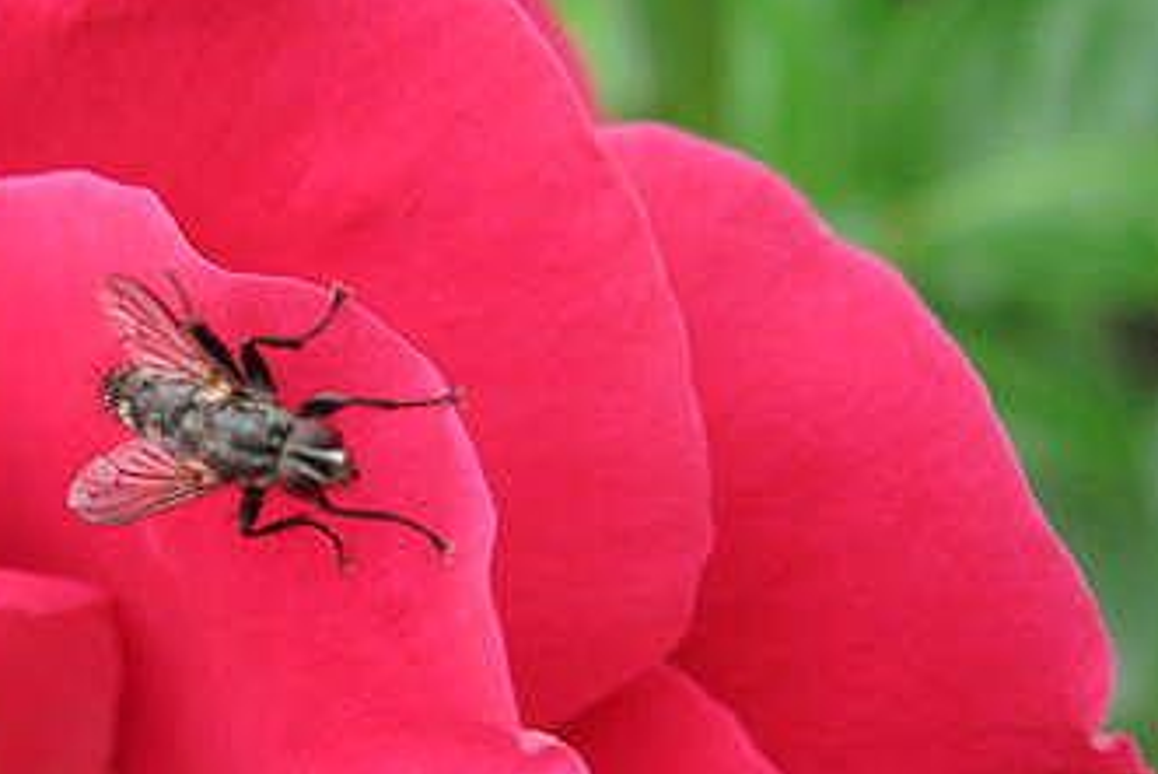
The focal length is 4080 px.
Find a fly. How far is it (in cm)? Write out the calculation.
Pixel: (222, 425)
Edge pixels: (106, 376), (449, 544)
Apparent span = √((449 - 106)² + (544 - 376)²) = 382 px
Actual span ≈ 1.2 cm
Distance from the camera = focal length · actual span / apparent span = 4080 · 1.2 / 382 = 12.8 cm
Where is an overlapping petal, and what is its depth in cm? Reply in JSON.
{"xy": [131, 85], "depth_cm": 12.3}
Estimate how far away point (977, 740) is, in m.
0.13
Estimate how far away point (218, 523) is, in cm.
12.6
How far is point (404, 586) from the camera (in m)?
0.12
